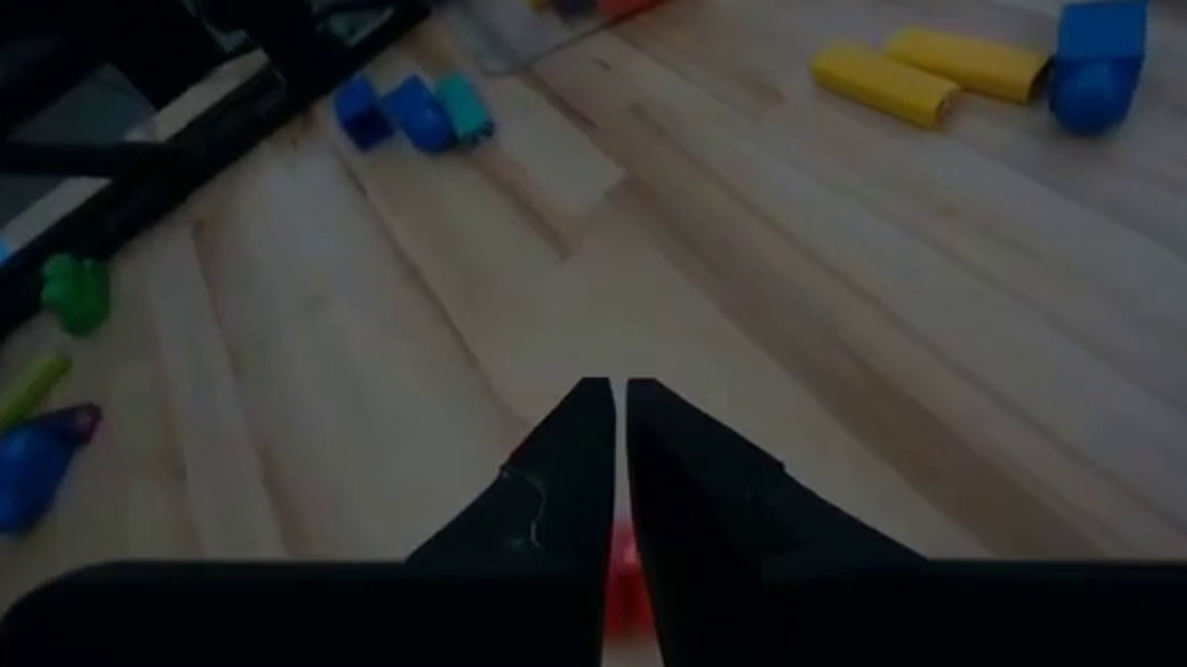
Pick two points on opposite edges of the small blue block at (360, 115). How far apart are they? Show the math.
Physical size ≈ 5.1 cm
Edges: (346, 86), (375, 144)
Apparent size = √((375 - 346)² + (144 - 86)²) = 65 px
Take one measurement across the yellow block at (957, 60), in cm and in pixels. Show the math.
Physical size ≈ 7.6 cm
Edges: (889, 44), (1040, 80)
Apparent size = √((1040 - 889)² + (80 - 44)²) = 155 px
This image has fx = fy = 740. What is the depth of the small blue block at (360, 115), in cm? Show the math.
Distance = focal length · physical size / apparent size = 740 · 5.1 / 65 = 58.1 cm
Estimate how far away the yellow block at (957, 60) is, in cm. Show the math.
Distance = focal length · physical size / apparent size = 740 · 7.6 / 155 = 36.3 cm
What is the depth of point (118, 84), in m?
0.90
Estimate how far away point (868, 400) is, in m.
0.31
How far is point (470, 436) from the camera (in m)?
0.37
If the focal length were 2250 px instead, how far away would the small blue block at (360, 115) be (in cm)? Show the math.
Distance = focal length · physical size / apparent size = 2250 · 5.1 / 65 = 176.5 cm
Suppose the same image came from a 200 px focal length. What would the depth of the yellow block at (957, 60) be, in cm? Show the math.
Distance = focal length · physical size / apparent size = 200 · 7.6 / 155 = 9.8 cm
